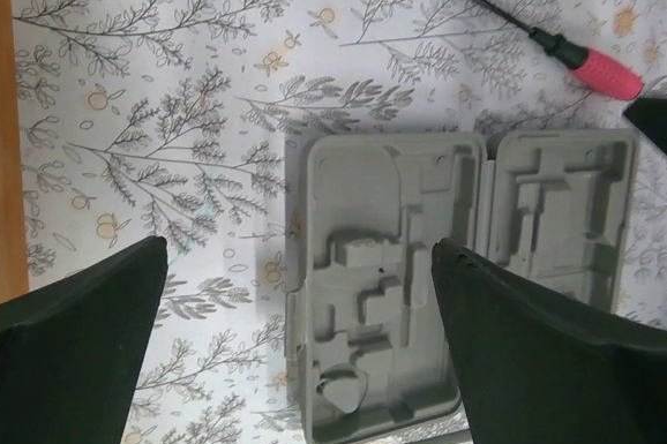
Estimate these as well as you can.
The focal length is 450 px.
Query: With the least rotation, the arm should get the pink-handled screwdriver at pixel (601, 73) off the edge of the image. Should the camera yaw left or right?
A. right
B. left
Result: B. left
Query: Dragging the case at pixel (538, 201) to the right in the image: toward the centre or away from the centre?
A. toward the centre
B. away from the centre
Result: B. away from the centre
